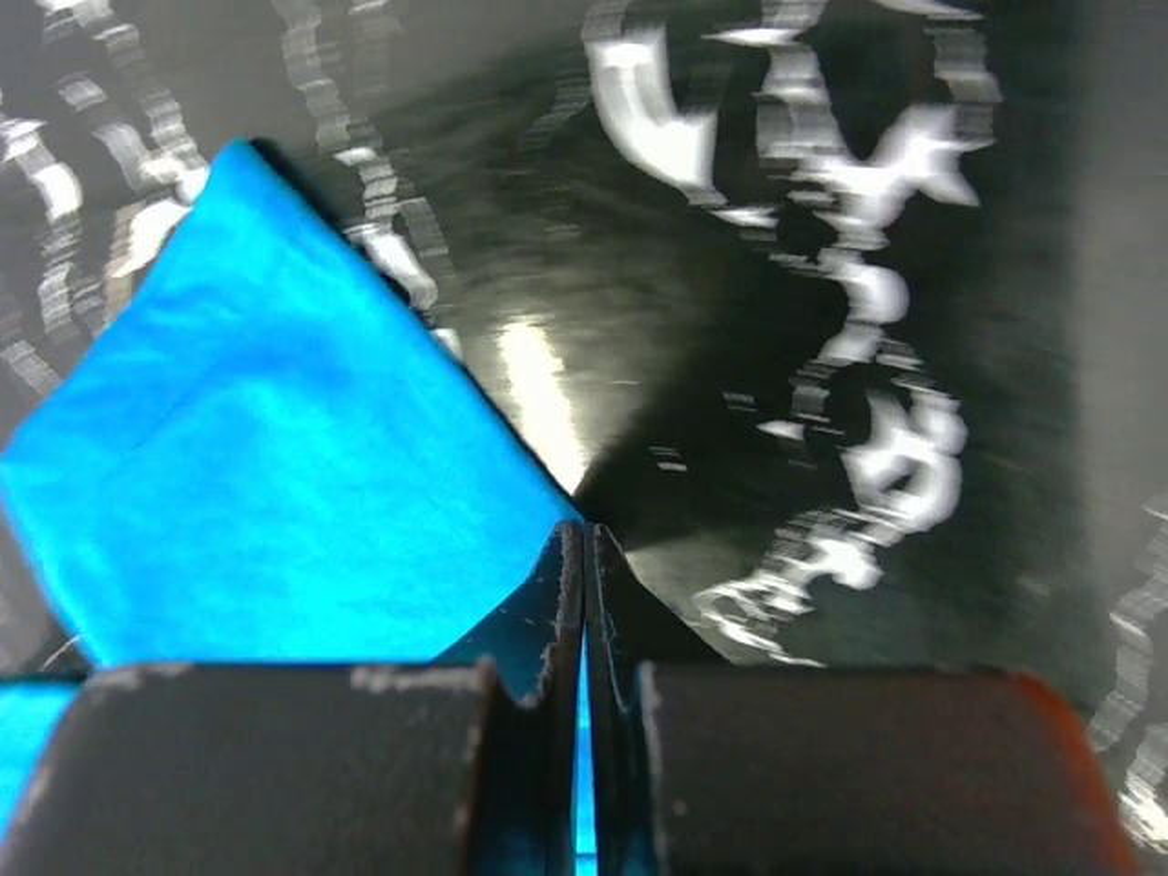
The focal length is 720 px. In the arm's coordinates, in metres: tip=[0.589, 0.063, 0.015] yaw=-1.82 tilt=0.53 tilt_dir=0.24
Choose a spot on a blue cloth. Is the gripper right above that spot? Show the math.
Blue cloth: pixel (265, 475)
Spot straight below the gripper: (585, 533)
Offset right in the image: about -0.072 m
Offset up in the image: about 0.010 m
Image right, in the arm's axes = (cos(yaw), sin(yaw)) = (cos(-1.82), sin(-1.82)) = (-0.247, -0.969)
Image up, in the arm's axes = (-sin(yaw), cos(yaw)) = (0.969, -0.247)
Move = offset right * image right + offset up * image up = -0.072 * (-0.247, -0.969) + 0.010 * (0.969, -0.247) = (0.027, 0.067) m
Goal = tip + move = (0.589, 0.063) + (0.027, 0.067) = (0.616, 0.130) m
Length of the move = sqrt(0.027^2 + 0.067^2) = 0.072 m
Lined up (within 0.02 m)? 0.072 >= 0.02, so no
